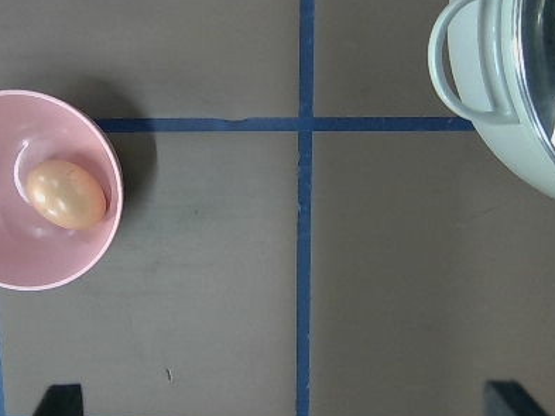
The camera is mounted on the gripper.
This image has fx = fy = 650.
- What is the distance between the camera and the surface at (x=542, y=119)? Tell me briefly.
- Roughly 0.32 m.
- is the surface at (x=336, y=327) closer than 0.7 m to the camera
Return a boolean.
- True
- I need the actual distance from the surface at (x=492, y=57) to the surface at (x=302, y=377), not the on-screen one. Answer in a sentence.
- I get 0.29 m.
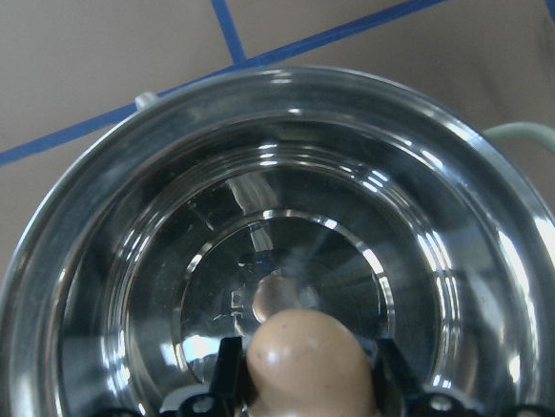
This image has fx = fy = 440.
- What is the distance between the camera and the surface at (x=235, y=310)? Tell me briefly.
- Roughly 0.24 m.
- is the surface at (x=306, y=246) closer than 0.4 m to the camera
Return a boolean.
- True
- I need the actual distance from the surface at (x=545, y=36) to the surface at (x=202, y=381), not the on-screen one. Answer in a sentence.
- I get 0.35 m.
